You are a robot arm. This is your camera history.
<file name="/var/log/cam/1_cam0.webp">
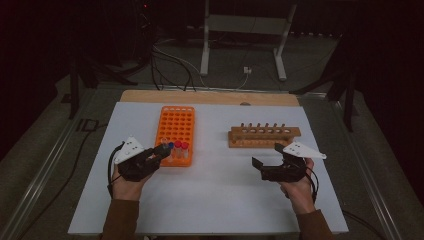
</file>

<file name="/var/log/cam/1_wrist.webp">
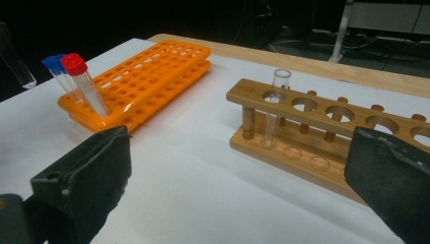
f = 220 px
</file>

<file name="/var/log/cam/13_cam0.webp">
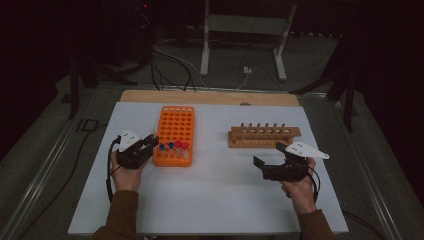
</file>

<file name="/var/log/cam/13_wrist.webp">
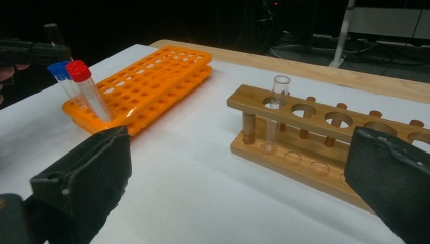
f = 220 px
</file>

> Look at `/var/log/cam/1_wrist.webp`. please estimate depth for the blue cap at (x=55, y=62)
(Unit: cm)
26.4 centimeters
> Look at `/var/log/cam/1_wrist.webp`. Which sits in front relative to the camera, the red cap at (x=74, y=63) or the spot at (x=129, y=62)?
the red cap at (x=74, y=63)
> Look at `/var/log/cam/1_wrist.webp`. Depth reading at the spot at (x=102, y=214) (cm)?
6.9 centimeters
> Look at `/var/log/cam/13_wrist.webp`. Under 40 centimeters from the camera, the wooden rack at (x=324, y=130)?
yes
